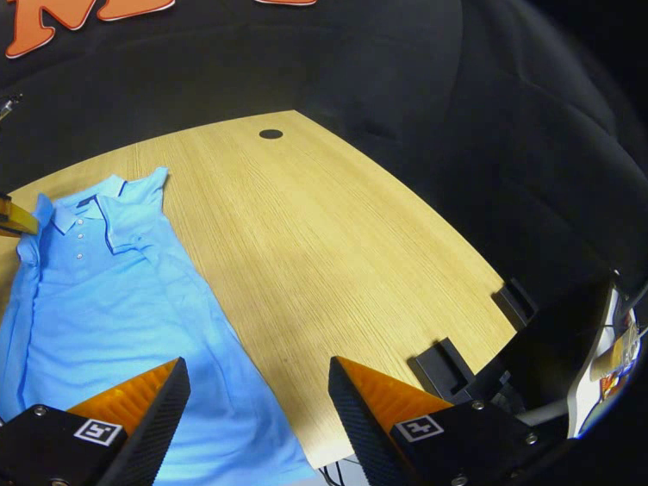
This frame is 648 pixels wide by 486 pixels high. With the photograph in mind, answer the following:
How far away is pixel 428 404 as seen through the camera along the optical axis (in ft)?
0.296

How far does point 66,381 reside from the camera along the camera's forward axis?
0.149 meters

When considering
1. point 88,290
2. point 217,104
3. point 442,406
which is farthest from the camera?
point 217,104

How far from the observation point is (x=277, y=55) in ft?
1.601

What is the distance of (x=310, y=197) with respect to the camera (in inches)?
15.85

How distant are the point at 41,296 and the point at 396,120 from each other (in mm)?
841

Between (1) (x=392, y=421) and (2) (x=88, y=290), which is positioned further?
(2) (x=88, y=290)

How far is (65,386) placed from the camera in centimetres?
14.4

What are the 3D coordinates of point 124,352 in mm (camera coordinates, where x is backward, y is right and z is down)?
(-197, -186, 124)

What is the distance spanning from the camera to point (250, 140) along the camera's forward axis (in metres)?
0.524

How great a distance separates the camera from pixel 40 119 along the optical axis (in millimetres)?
274

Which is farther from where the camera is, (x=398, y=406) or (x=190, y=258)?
(x=190, y=258)

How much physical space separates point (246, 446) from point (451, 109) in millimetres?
800

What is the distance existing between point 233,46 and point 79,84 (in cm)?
33.2

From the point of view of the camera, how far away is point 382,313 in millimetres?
283

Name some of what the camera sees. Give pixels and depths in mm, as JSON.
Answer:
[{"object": "shirt", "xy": [113, 317], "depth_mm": 218}]

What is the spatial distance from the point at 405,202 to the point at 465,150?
0.380 meters

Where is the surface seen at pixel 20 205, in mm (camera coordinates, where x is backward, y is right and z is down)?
(-305, -621, -100)
